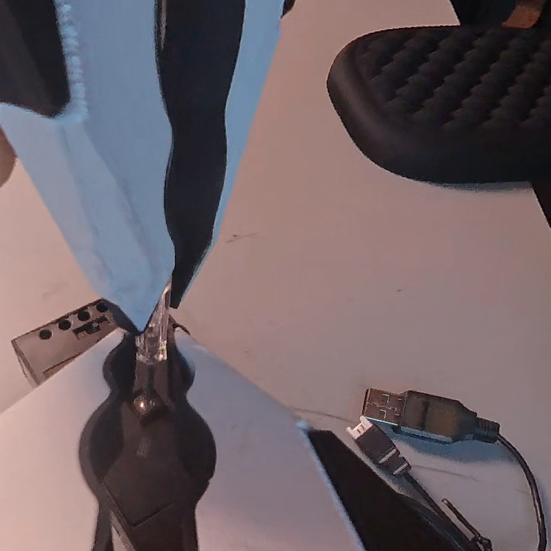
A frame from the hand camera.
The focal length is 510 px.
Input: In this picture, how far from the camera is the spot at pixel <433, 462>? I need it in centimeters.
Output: 19.7 centimeters
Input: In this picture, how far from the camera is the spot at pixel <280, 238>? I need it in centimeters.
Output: 26.4 centimeters
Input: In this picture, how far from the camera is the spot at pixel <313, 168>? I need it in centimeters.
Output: 30.4 centimeters
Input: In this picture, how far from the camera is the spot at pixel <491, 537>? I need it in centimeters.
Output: 18.2 centimeters
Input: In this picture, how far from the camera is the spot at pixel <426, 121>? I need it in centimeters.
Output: 31.3 centimeters
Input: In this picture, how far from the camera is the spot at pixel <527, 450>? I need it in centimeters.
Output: 20.9 centimeters
